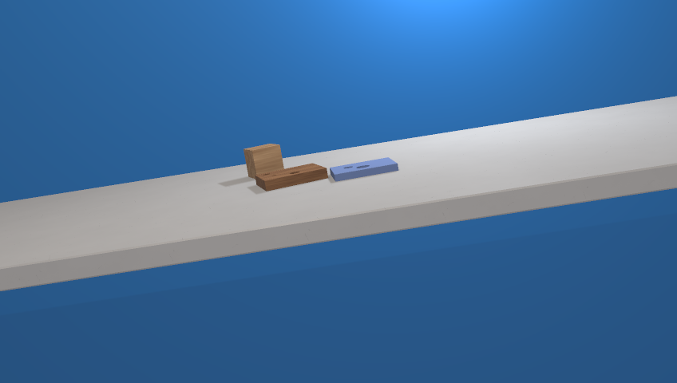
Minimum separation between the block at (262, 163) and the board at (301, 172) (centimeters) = 5.3
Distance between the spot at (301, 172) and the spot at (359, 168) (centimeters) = 9.3
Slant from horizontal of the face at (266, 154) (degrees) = 90
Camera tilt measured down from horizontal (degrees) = 11
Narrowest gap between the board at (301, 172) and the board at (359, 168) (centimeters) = 0.7
